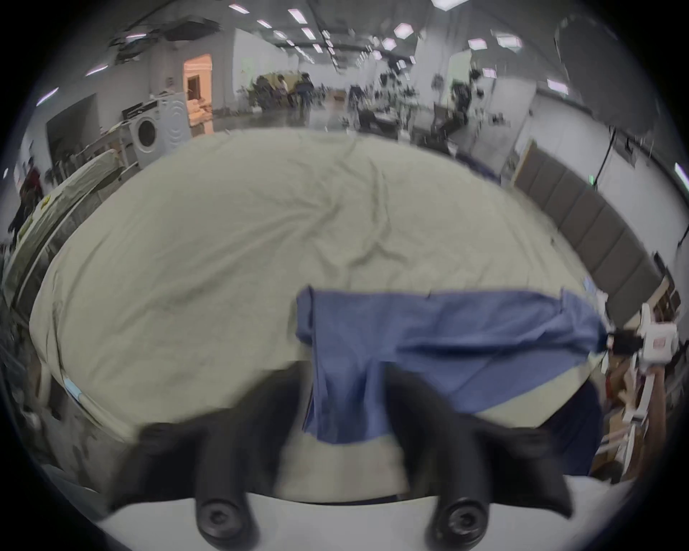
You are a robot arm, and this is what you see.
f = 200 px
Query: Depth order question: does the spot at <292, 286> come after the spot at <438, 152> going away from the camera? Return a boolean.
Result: false
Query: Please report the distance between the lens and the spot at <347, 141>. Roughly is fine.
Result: 73 cm
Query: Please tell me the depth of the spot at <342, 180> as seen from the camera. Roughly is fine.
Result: 44 cm
